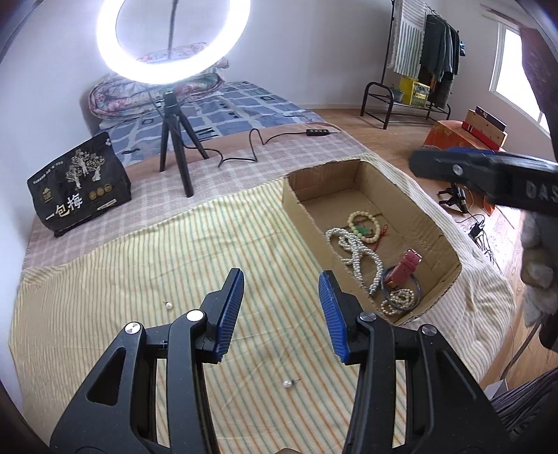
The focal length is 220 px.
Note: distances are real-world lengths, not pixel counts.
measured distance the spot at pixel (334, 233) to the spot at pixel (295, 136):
36 centimeters
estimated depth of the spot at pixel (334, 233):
31 centimeters
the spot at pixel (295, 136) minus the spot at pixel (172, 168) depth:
13 centimeters
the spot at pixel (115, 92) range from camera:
65 centimeters
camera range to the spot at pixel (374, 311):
18 centimeters
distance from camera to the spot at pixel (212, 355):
6 centimeters
